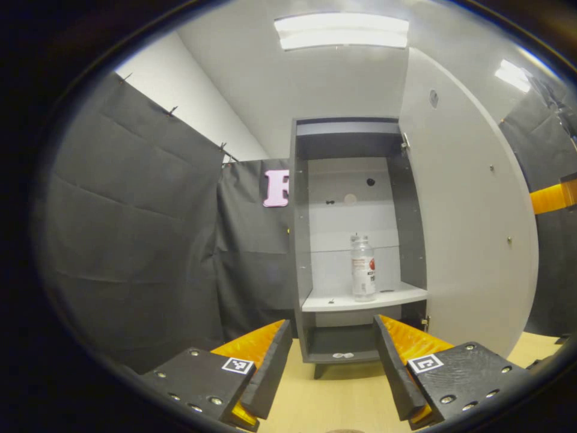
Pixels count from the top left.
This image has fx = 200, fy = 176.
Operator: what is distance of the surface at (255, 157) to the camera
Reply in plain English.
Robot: In camera coordinates, the surface at (255, 157) has a depth of 3027 mm.
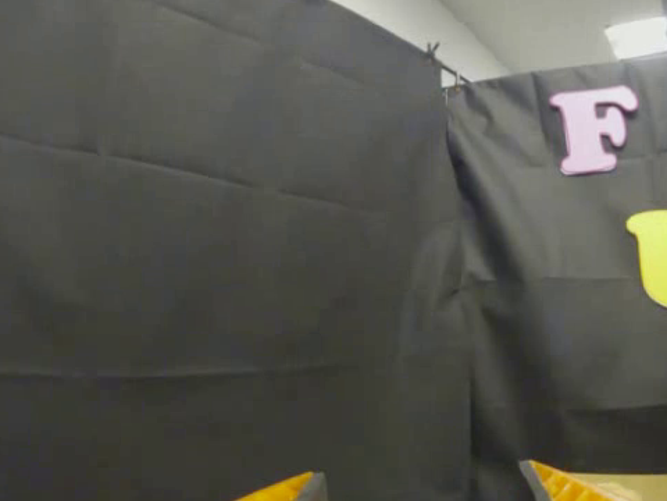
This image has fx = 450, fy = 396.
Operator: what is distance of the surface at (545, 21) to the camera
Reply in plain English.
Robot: In camera coordinates, the surface at (545, 21) has a depth of 2553 mm.
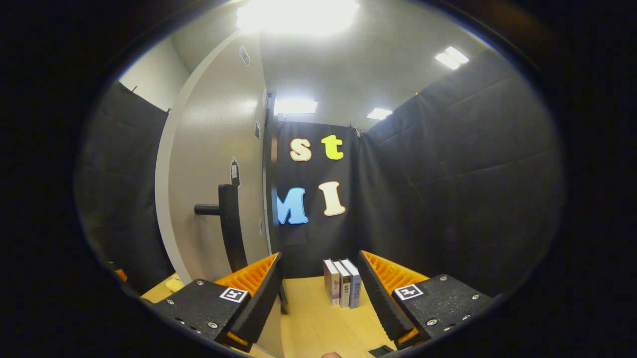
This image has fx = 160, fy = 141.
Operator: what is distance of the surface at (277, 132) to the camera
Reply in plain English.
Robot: In camera coordinates, the surface at (277, 132) has a depth of 1173 mm.
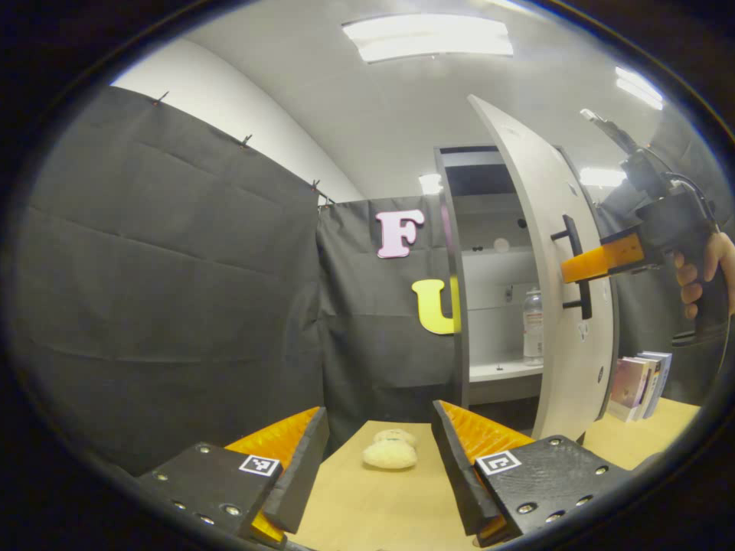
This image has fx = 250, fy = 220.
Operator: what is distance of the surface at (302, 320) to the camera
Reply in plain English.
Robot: In camera coordinates, the surface at (302, 320) has a depth of 1120 mm.
